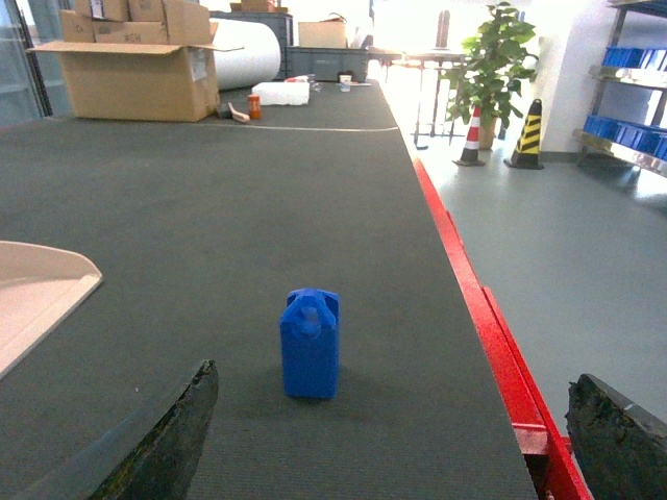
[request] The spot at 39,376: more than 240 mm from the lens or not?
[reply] yes
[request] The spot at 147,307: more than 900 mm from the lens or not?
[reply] no
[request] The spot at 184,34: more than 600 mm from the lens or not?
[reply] yes
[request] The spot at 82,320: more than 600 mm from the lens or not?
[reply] no
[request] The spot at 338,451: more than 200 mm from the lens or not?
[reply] yes
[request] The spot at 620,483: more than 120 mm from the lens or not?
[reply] no
